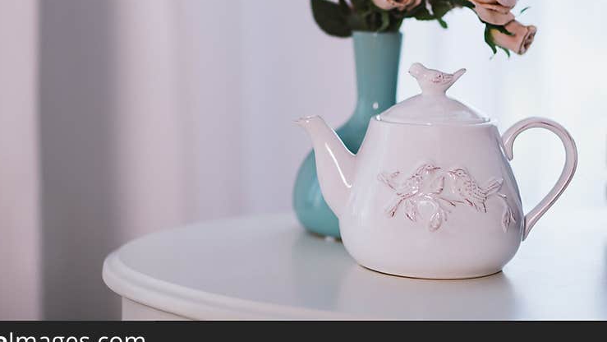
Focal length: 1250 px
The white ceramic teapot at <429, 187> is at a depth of 1.103 m.
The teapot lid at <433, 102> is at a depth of 1.141 m.
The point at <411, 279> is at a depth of 1.124 m.
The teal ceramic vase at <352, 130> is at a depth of 1.299 m.
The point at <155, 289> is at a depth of 1.117 m.
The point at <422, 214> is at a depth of 1.099 m.
